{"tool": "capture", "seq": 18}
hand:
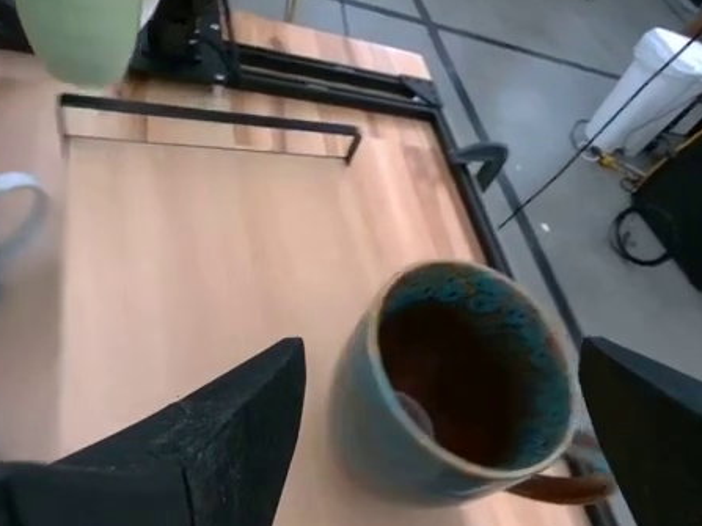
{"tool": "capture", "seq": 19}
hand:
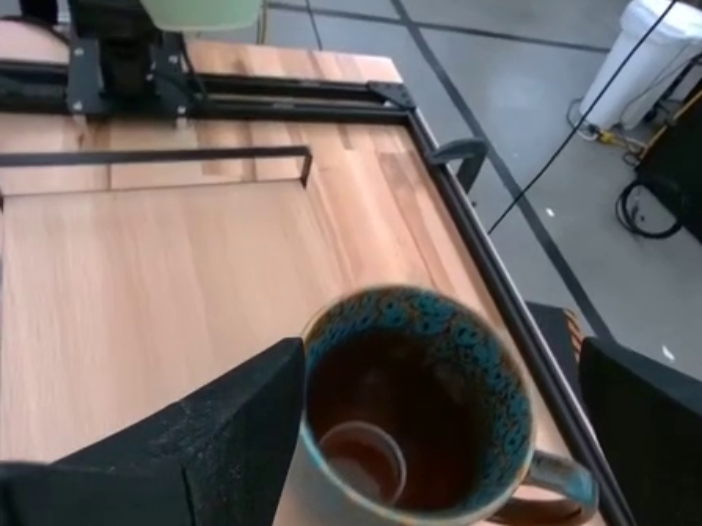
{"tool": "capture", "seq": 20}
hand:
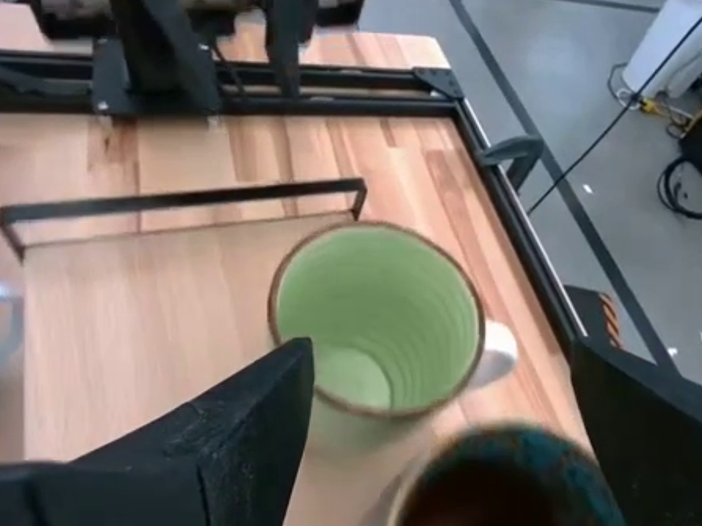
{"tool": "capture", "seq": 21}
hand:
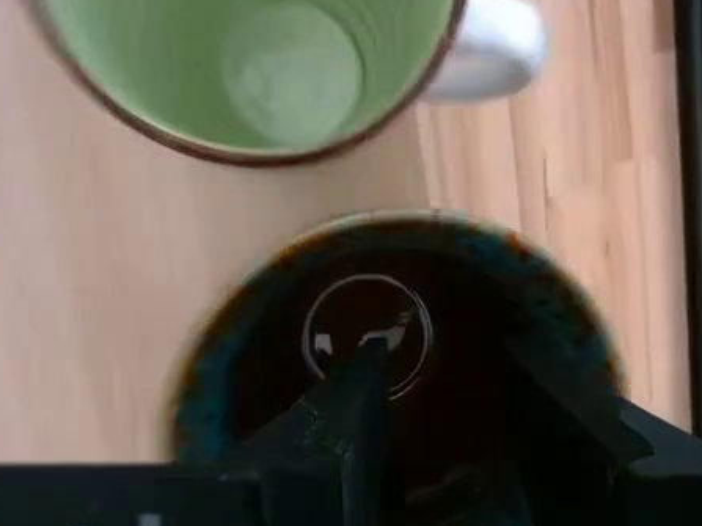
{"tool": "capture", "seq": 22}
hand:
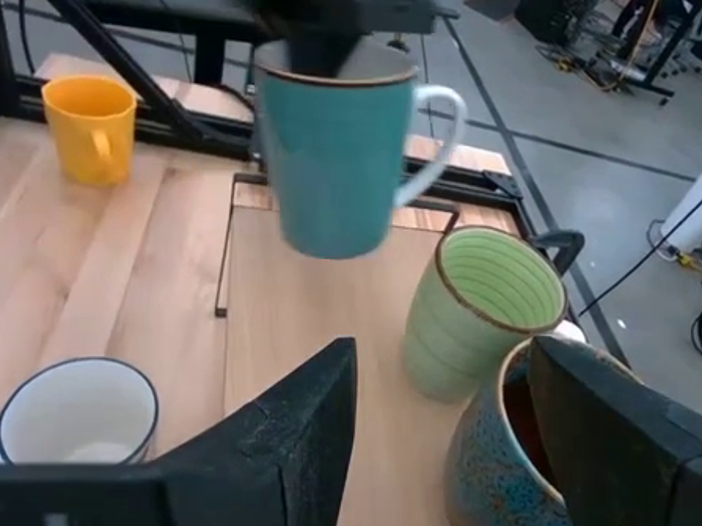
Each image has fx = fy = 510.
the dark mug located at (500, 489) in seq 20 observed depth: 203 millimetres
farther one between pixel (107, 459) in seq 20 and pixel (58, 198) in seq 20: Pixel (58, 198) in seq 20
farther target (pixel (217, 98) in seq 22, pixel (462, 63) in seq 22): Pixel (462, 63) in seq 22
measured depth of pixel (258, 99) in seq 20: 605 millimetres
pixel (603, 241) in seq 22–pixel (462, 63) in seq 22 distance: 1886 millimetres
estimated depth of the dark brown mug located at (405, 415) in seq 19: 271 millimetres
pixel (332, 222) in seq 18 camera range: 388 millimetres
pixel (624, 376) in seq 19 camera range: 84 millimetres
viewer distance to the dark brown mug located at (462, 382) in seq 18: 275 millimetres
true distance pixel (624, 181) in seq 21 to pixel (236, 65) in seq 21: 297 millimetres
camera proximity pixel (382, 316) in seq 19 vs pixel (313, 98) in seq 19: Pixel (382, 316) in seq 19
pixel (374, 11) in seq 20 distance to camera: 2399 millimetres
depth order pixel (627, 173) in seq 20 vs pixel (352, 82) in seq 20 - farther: Pixel (627, 173) in seq 20
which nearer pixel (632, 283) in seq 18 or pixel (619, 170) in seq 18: Pixel (632, 283) in seq 18
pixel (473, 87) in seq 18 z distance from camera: 2654 millimetres
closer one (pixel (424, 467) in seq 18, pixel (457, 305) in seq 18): Pixel (424, 467) in seq 18
